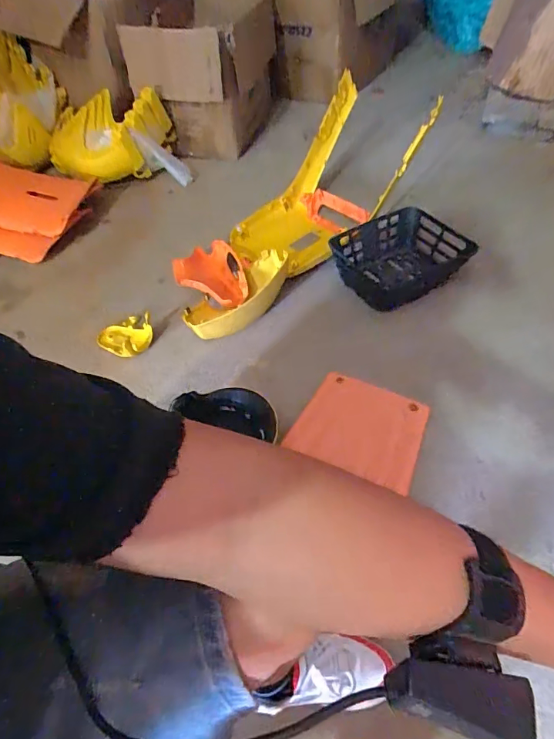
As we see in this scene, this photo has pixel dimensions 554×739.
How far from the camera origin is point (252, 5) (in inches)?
59.25

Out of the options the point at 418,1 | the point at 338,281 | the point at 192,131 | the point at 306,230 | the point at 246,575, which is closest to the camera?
the point at 246,575

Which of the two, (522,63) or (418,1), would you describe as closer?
(522,63)

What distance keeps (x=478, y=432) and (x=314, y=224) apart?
793 mm

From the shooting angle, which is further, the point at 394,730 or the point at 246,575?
the point at 394,730

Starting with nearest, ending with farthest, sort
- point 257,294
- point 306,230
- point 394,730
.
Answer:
point 394,730
point 257,294
point 306,230

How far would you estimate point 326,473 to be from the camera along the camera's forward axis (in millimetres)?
244

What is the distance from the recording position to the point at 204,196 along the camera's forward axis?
68.06 inches

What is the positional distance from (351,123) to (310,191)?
15.34 inches

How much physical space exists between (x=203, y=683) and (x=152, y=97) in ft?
5.228

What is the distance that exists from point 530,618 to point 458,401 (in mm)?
729

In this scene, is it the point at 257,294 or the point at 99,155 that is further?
the point at 99,155

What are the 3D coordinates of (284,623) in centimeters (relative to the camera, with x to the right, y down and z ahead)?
(0.4, 14.9, 24.9)

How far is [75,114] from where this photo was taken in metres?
1.469

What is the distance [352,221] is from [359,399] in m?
0.649

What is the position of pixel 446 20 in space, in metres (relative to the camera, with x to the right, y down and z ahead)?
(0.770, -1.591, 2.094)

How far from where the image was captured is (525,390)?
93.8 centimetres

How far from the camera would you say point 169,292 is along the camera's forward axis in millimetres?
1288

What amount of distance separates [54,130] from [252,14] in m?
0.771

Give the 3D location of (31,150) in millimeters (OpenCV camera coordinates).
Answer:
(-874, -776, 1541)

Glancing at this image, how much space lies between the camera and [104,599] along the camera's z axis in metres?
0.285

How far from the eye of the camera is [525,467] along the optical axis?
858 mm

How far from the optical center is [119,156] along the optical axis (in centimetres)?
148.2
